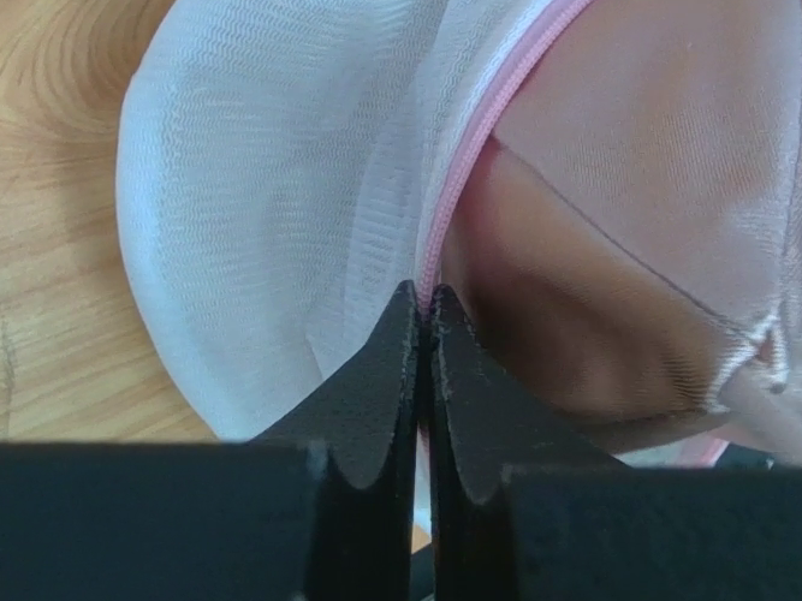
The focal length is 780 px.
The bra near (734, 160): left or right of the hand?
[a] left
[b] right
b
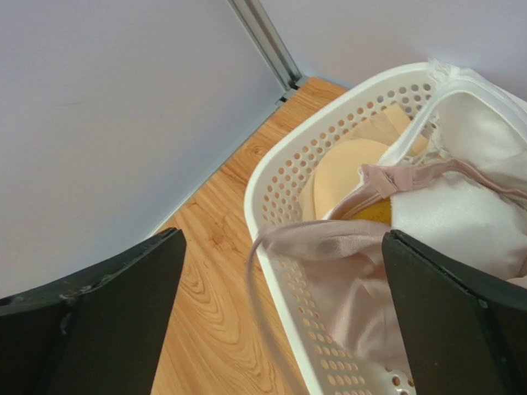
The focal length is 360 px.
The perforated basket near (299, 140): left or right of the hand?
[a] right
[b] left
a
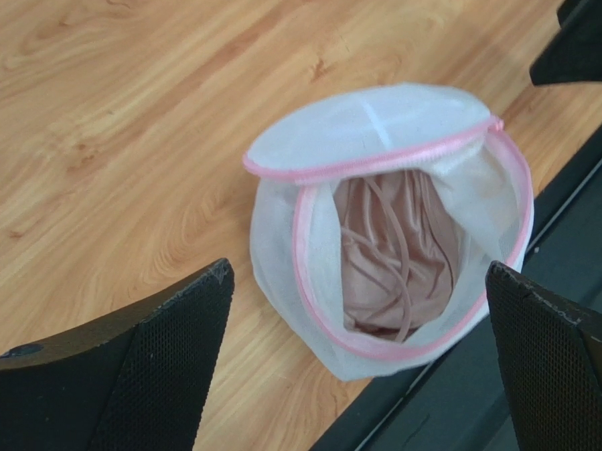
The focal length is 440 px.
The bra near (394, 250): left or right of the hand?
[a] left
[b] right
b
